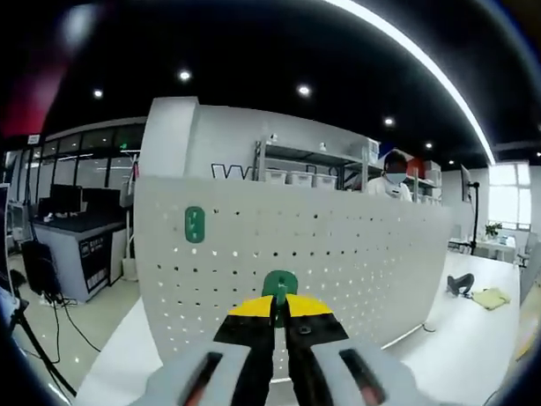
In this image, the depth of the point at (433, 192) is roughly 10.6 ft.
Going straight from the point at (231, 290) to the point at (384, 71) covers 9.6 ft.
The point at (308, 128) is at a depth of 9.5 ft.
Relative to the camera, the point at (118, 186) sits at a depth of 8.2 ft.
